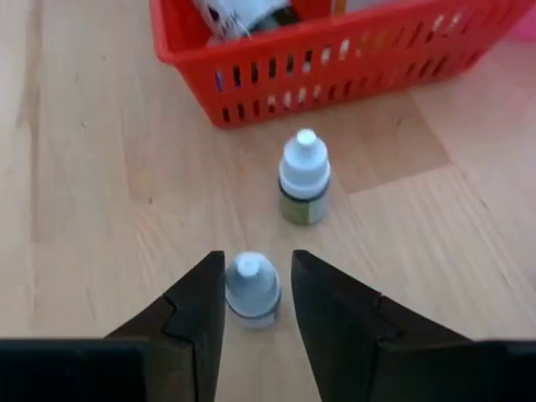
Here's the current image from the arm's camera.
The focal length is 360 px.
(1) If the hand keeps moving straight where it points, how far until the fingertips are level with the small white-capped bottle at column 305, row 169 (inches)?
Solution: 0.9 in
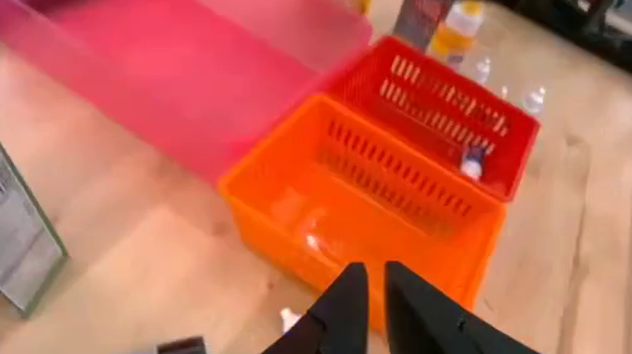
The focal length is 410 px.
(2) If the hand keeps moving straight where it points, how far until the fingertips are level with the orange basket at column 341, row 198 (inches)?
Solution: 7.5 in
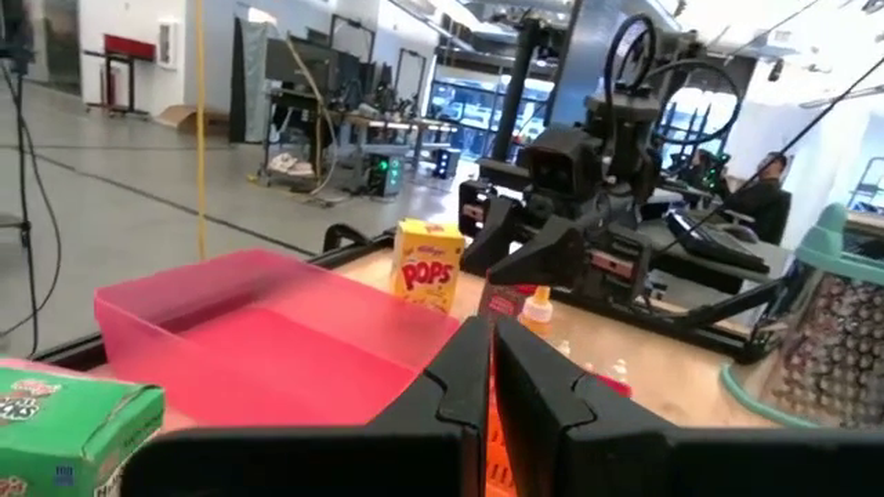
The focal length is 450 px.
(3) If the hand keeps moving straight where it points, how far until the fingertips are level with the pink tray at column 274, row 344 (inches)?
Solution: 11.1 in
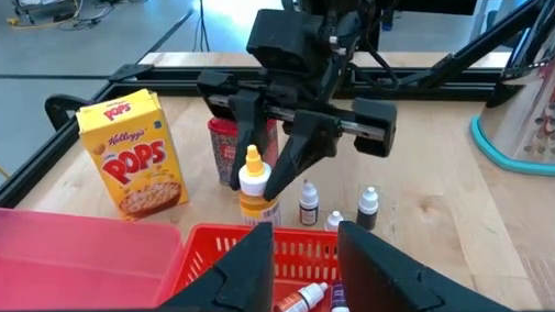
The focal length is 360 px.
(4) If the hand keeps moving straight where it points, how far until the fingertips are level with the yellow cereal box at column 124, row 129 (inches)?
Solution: 8.3 in
